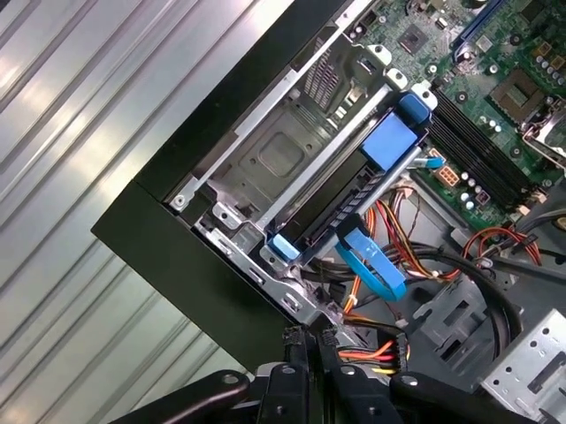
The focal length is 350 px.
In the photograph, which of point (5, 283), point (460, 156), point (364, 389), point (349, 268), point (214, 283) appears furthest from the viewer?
point (5, 283)

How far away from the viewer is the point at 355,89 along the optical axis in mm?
248

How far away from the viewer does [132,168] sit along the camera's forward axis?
356 millimetres

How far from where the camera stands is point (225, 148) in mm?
184

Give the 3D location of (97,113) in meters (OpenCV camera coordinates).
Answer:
(-0.188, -0.104, 0.351)

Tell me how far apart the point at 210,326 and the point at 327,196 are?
9.7 cm

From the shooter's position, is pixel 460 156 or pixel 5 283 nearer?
pixel 460 156

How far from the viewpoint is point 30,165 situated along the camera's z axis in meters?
0.353

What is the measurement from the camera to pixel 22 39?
0.343 m

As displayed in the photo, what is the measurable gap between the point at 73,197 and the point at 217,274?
10.04 inches

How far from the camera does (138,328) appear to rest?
36.5 centimetres

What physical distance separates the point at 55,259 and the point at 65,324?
2.74 inches

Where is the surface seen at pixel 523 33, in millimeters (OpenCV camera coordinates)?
(236, -179, 338)

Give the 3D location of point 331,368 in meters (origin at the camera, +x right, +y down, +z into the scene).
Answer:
(0.017, 0.052, 0.120)

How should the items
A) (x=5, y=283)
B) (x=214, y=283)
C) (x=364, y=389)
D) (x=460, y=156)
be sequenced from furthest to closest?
(x=5, y=283), (x=460, y=156), (x=214, y=283), (x=364, y=389)

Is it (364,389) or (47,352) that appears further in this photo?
(47,352)

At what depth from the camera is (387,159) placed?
7.82 inches

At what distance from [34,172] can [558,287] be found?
1.563 feet

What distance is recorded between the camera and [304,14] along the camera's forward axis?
177 mm

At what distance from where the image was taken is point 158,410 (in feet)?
0.292

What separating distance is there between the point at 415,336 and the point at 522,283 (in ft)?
0.343

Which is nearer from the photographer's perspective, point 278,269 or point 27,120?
point 278,269

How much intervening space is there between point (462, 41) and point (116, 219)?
342 mm
